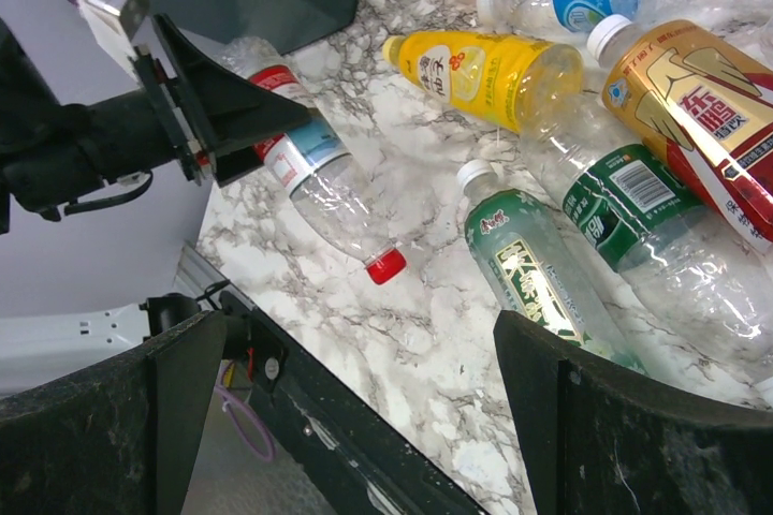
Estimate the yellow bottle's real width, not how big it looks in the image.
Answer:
~5.9 centimeters.
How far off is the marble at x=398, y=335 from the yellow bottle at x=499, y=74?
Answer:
~26.0 centimeters.
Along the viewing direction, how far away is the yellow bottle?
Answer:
~33.8 centimeters.
